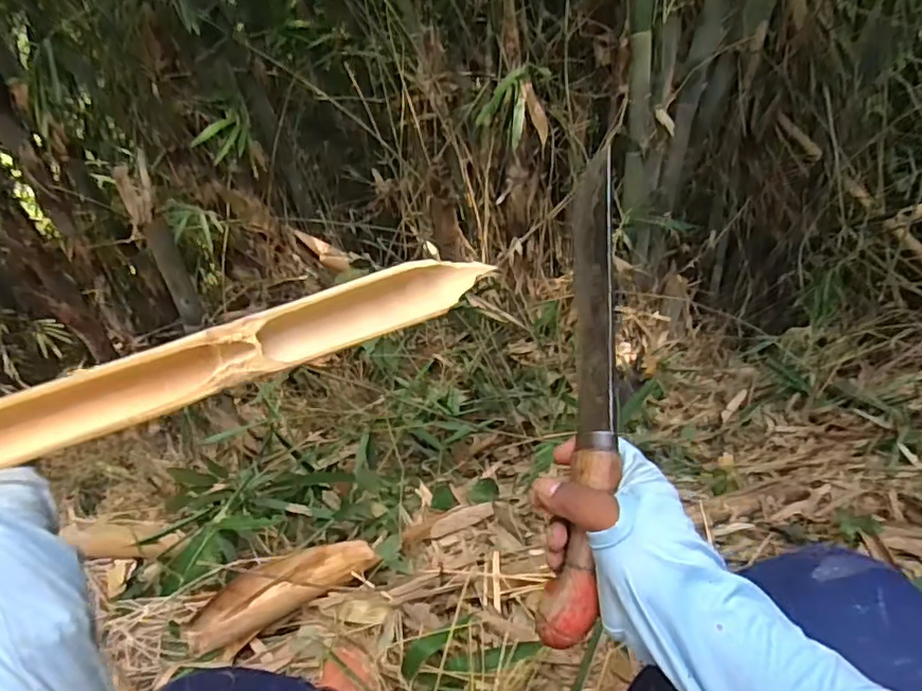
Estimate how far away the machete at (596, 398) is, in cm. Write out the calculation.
Edge pixels: (609, 147), (564, 649)
Actual span: about 35.5 cm
Apparent span = sqrt((609 - 564)^2 + (649 - 147)^2) = 504 px
Focal length: about 600 px
Depth = focal length * actual span / apparent span = 600 * 35.5 / 504 = 42.3 cm
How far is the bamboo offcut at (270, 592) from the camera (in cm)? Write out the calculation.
Edge pixels: (191, 653), (366, 542)
Actual span: about 37.6 cm
Apparent span = sqrt((366 - 191)^2 + (653 - 542)^2) = 207 px
Depth = focal length * actual span / apparent span = 600 * 37.6 / 207 = 109.0 cm
